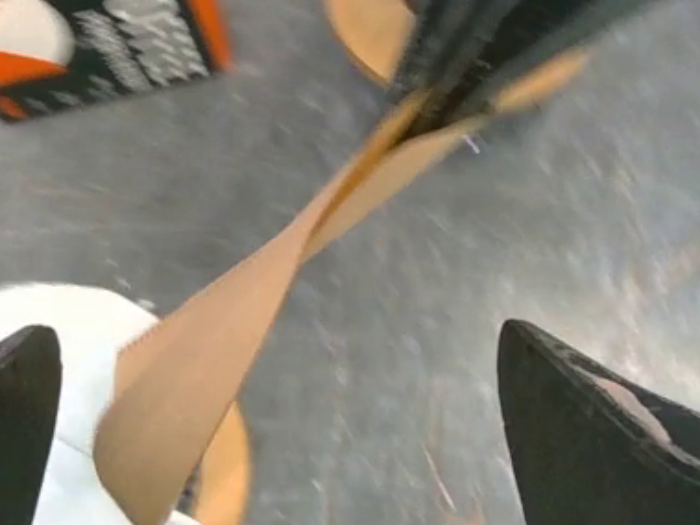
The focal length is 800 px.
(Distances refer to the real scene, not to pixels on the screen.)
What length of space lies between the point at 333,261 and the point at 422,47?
0.920ft

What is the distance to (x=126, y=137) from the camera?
0.44 m

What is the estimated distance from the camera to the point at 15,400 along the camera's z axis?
0.392ft

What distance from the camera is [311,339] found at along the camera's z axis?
41.4cm

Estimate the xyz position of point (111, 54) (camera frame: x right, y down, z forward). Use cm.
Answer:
(-12.1, -10.5, 39.4)

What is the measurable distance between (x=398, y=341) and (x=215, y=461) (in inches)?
5.33

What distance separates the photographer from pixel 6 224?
0.43 metres

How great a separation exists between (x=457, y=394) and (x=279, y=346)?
0.09 metres

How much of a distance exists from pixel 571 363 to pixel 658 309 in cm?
31.7

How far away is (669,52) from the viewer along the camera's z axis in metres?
0.45

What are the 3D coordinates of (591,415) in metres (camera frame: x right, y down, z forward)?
(0.030, 0.019, 0.105)

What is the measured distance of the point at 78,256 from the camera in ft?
1.40

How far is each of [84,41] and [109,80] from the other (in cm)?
4.2

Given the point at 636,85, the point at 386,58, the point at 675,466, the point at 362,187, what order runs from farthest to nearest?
1. the point at 636,85
2. the point at 386,58
3. the point at 362,187
4. the point at 675,466

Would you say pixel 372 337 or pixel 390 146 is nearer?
pixel 390 146

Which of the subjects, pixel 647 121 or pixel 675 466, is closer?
pixel 675 466

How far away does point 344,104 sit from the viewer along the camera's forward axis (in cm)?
44.3

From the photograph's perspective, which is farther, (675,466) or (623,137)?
(623,137)

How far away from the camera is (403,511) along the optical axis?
39.5 cm

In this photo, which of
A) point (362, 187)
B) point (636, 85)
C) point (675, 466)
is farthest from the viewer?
point (636, 85)

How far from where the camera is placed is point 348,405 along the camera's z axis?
40.6cm

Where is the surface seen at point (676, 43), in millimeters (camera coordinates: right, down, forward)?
(177, -120, 446)

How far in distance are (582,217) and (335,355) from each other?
14.7 cm
